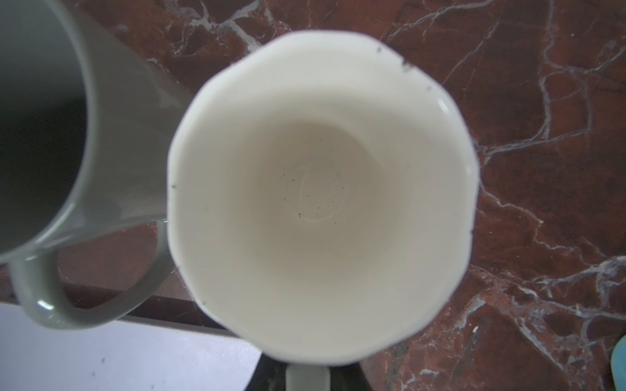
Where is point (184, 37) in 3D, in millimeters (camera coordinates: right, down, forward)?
(-92, -113, 167)

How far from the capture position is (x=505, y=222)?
16.8cm

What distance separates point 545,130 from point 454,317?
14.9cm

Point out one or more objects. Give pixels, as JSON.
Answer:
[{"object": "upright white mug", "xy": [322, 189]}]

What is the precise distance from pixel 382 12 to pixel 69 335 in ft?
1.137

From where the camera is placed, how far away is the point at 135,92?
7.0 centimetres

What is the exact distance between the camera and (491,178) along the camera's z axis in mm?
166

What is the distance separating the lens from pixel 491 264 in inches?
6.71

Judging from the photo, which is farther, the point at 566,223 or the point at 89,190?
the point at 566,223

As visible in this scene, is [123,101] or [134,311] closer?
[123,101]

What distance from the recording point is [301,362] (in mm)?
63

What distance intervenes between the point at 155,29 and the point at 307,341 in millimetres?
221

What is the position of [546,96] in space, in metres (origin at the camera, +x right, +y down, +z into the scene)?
(0.177, -0.069, 0.161)

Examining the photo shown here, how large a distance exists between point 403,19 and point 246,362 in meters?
0.275

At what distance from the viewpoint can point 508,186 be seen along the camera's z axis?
16.6 cm

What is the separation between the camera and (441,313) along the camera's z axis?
17.4 centimetres

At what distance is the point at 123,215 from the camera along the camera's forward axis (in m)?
0.080

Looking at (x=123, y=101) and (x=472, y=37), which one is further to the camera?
(x=472, y=37)
